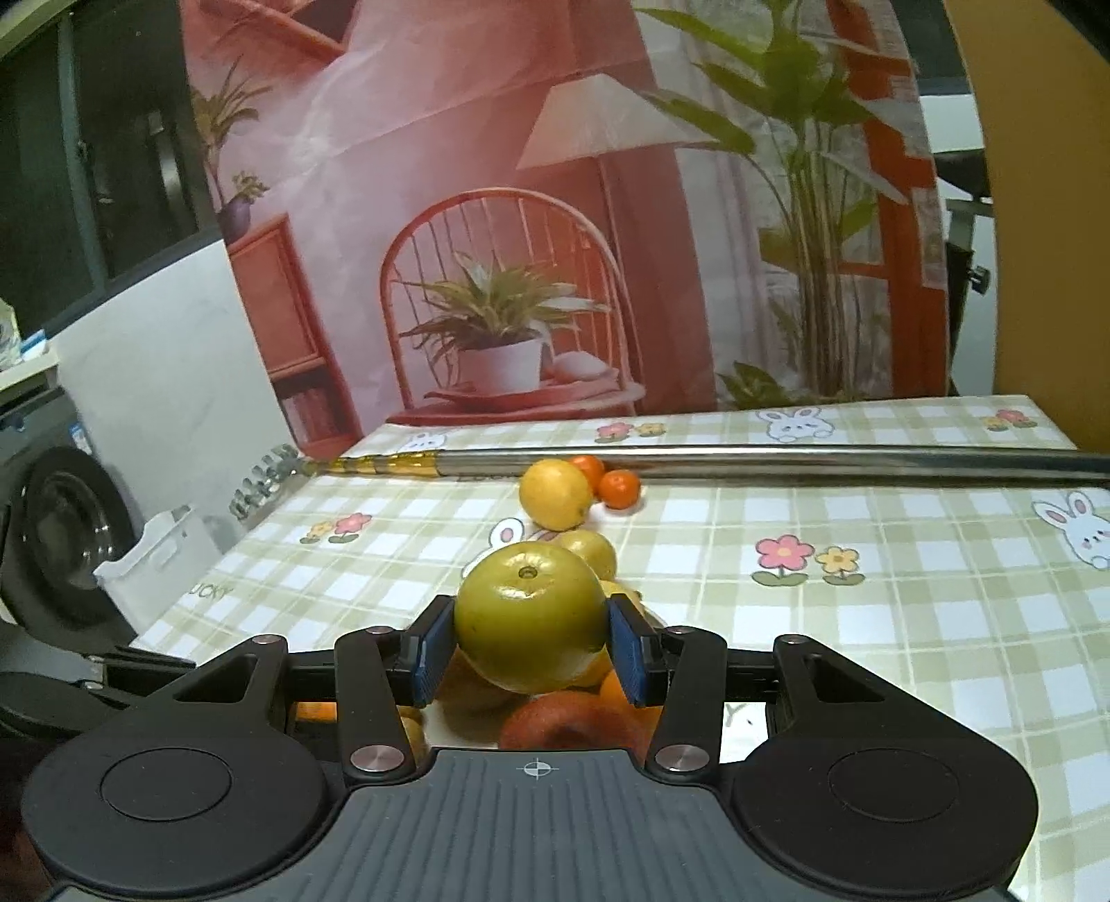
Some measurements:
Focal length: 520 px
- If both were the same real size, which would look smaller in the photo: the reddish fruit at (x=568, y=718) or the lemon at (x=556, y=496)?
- the lemon
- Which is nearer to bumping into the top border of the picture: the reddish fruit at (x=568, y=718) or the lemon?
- the lemon
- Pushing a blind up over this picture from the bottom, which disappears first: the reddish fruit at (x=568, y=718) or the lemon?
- the reddish fruit
